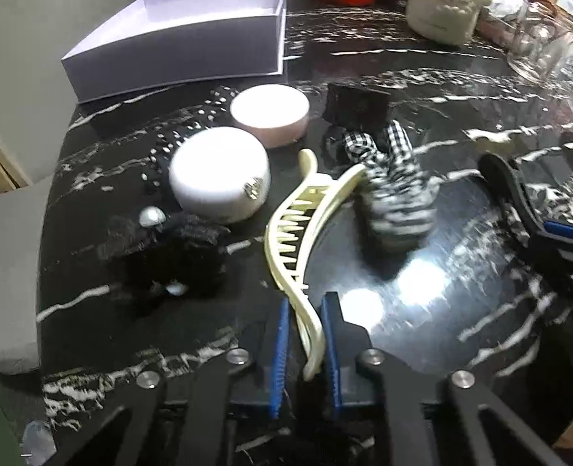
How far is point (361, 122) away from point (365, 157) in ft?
0.084

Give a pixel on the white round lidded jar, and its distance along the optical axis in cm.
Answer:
(219, 178), 12.6 cm

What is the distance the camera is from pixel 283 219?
0.455 ft

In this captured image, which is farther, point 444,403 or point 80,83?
point 80,83

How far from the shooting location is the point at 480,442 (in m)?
0.042

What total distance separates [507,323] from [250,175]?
0.154 m

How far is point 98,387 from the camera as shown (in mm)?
110

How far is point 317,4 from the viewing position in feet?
1.200

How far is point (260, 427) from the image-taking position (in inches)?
4.11

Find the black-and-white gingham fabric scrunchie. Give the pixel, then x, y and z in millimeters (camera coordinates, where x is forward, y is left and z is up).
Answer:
(393, 197), at (131, -50, 16)

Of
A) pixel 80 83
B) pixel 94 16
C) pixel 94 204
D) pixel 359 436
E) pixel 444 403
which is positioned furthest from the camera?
pixel 94 16

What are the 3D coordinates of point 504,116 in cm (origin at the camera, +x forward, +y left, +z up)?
(21.1, -21.2, 11.3)

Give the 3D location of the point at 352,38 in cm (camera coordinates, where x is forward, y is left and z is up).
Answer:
(28.2, -7.4, 22.7)

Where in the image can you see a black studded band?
(190, 125)

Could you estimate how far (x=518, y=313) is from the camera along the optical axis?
12.0cm

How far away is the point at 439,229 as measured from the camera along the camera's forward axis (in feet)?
0.492

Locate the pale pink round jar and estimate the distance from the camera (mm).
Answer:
[269, 108], 173 mm

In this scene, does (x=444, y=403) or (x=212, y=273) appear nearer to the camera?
(x=444, y=403)

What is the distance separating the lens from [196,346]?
0.123 m

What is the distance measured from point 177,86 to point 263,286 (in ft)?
0.684

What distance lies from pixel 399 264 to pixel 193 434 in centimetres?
12.2
